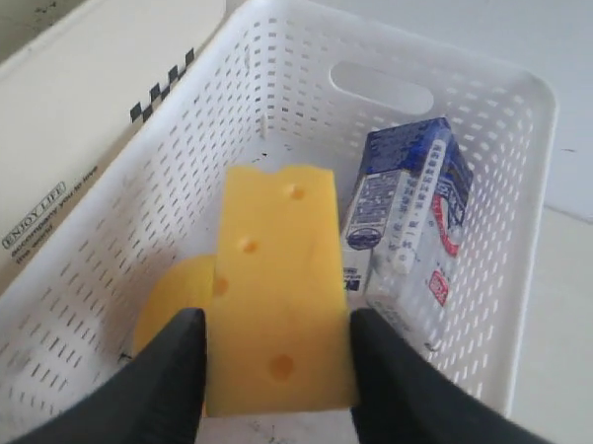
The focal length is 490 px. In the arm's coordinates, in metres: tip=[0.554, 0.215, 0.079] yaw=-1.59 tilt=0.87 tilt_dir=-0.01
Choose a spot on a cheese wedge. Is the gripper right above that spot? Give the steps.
Cheese wedge: pixel (277, 307)
Spot straight below the gripper: (281, 345)
Gap right in the image ≈ -0.001 m
Gap up in the image ≈ 0.004 m
Image right, in the arm's axes = (cos(yaw), sin(yaw)) = (cos(-1.59), sin(-1.59)) = (-0.019, -1.000)
Image up, in the arm's axes = (-sin(yaw), cos(yaw)) = (1.000, -0.019)
Move = gap right * image right + gap up * image up = -0.001 * (-0.019, -1.000) + 0.004 * (1.000, -0.019) = (0.004, 0.001) m
Target = tip + move = (0.554, 0.215) + (0.004, 0.001) = (0.558, 0.216) m
Distance to move = sqrt(0.004^2 + 0.001^2) = 0.004 m
Lined up (within 0.02 m)? 0.004 < 0.02, so yes
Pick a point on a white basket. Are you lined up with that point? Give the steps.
White basket: pixel (209, 140)
Spot straight below the gripper: (281, 345)
Gap right in the image ≈ -0.033 m
Gap up in the image ≈ 0.117 m
Image right, in the arm's axes = (cos(yaw), sin(yaw)) = (cos(-1.59), sin(-1.59)) = (-0.019, -1.000)
Image up, in the arm's axes = (-sin(yaw), cos(yaw)) = (1.000, -0.019)
Move = gap right * image right + gap up * image up = -0.033 * (-0.019, -1.000) + 0.117 * (1.000, -0.019) = (0.118, 0.031) m
Target = tip + move = (0.554, 0.215) + (0.118, 0.031) = (0.672, 0.246) m
Distance to move = sqrt(0.118^2 + 0.031^2) = 0.122 m
Lined up (within 0.02 m)? 0.122 >= 0.02, so no
